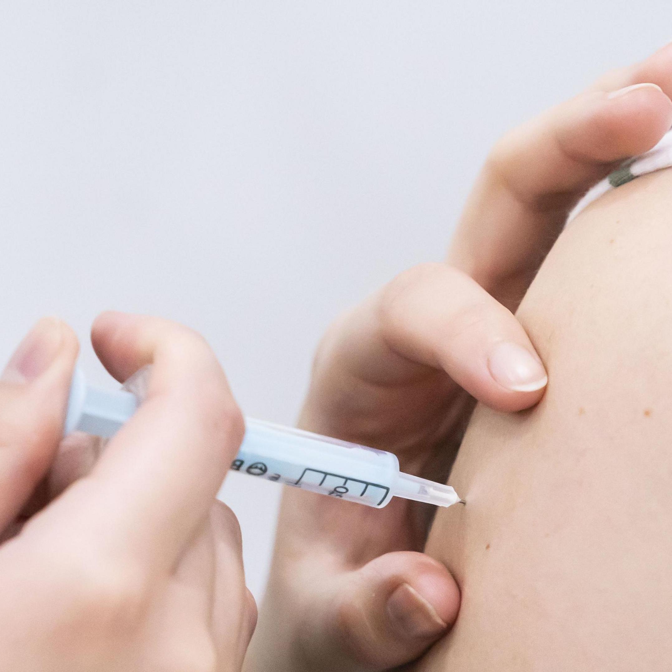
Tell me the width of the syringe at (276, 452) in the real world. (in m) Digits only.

0.013

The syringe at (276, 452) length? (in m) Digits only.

0.095

